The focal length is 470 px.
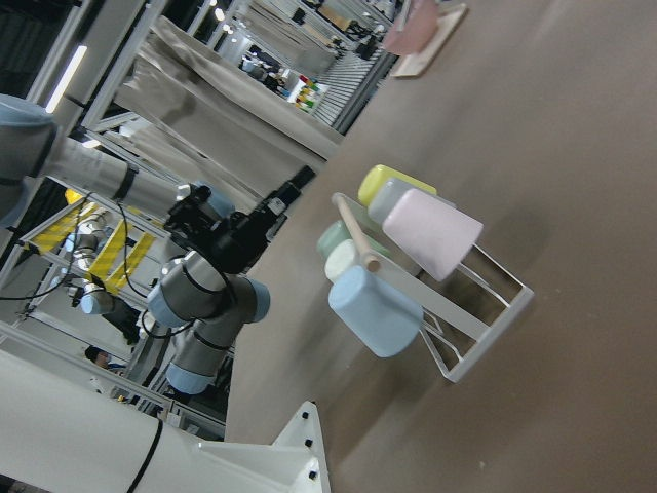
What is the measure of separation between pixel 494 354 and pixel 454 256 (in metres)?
0.117

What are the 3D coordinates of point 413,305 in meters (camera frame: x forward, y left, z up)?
(0.498, -0.087, -0.064)

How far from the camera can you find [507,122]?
73.9 centimetres

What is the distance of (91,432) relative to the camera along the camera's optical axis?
1.903 ft

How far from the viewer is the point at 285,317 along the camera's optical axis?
1170mm

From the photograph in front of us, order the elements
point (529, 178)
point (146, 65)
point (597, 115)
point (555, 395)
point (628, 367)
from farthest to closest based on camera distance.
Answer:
point (146, 65), point (529, 178), point (597, 115), point (555, 395), point (628, 367)

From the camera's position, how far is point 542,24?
32.32 inches

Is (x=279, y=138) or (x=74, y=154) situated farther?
(x=279, y=138)

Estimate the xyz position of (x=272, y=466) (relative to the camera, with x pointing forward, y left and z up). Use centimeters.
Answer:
(66.1, 8.0, -30.9)

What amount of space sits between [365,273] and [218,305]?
328 mm

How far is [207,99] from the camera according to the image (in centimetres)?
211.9

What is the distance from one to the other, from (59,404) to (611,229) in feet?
2.124

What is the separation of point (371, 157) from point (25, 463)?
3.270ft

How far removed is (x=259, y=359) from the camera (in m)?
1.166

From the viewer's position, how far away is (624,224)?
1.449 ft

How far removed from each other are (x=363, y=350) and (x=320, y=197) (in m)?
0.852

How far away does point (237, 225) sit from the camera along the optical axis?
65.6 centimetres

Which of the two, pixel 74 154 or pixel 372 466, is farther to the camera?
pixel 74 154

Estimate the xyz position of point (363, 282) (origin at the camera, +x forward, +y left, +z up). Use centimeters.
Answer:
(48.5, -3.5, -3.9)

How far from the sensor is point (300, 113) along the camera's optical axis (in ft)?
7.192

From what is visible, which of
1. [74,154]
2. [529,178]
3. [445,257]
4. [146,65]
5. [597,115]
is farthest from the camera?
[146,65]

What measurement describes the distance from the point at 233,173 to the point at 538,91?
1.764 m

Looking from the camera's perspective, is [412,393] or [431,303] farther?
[412,393]
